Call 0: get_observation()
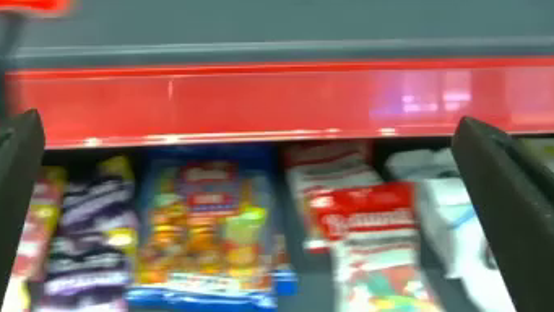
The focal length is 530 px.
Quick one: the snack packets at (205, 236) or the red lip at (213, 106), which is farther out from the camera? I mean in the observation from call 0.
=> snack packets
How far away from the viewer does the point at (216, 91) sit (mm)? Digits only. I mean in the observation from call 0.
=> 243
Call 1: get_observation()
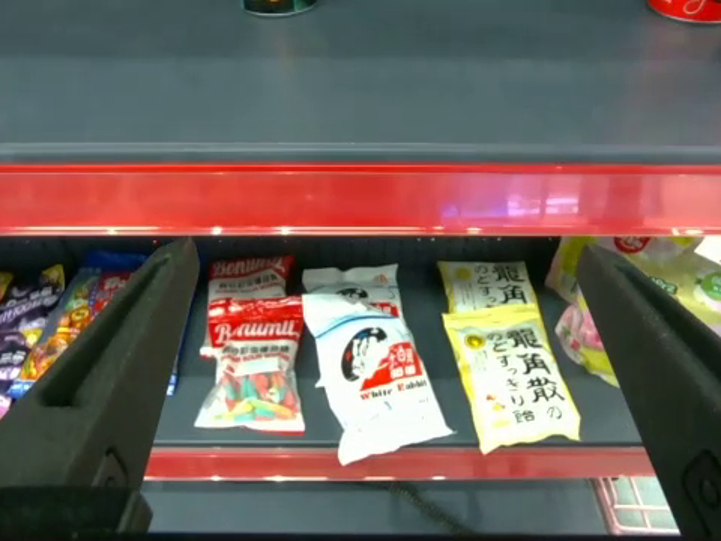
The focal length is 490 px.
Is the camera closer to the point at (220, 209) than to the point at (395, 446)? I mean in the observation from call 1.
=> yep
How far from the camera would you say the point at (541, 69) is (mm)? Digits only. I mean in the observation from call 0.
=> 263
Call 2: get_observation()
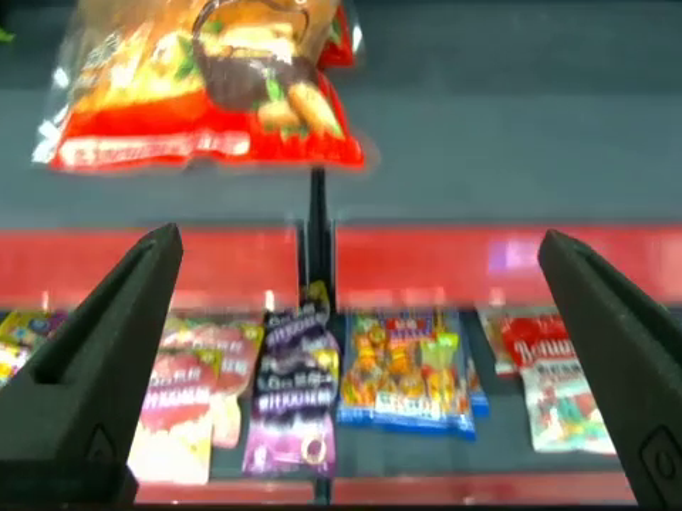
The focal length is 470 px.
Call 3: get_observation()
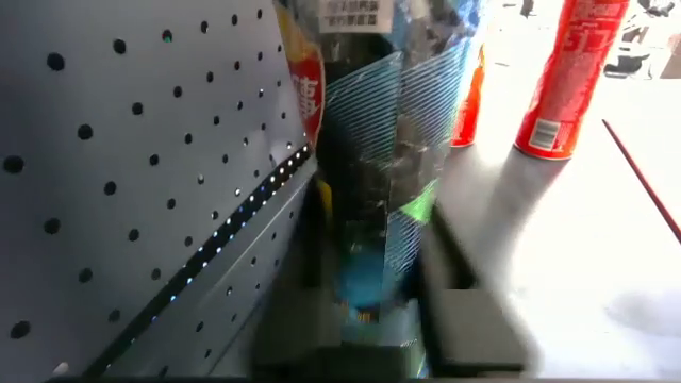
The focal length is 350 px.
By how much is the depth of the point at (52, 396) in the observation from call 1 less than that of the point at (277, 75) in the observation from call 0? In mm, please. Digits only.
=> 162
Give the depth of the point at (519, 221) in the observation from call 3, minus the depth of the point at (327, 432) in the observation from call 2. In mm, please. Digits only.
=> -200
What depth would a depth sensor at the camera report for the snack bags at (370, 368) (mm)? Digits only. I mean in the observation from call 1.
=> 540
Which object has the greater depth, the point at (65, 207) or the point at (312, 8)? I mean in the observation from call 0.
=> point at (65, 207)
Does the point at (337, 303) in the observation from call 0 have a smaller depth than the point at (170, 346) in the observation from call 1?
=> nope
